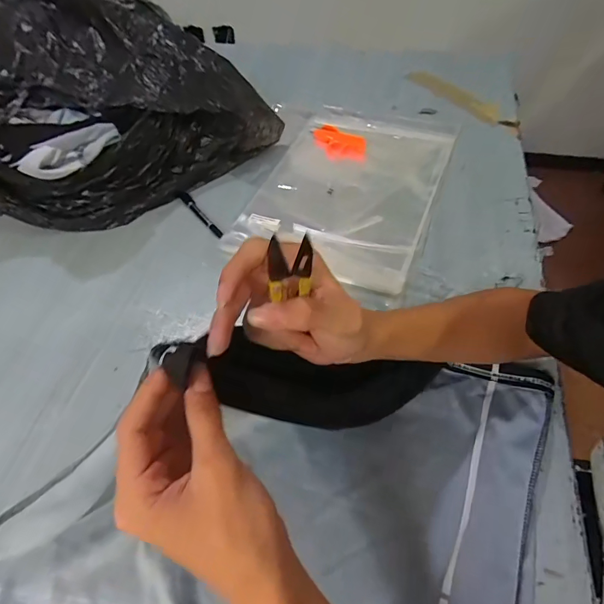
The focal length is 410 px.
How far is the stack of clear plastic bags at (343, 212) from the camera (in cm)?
64.1
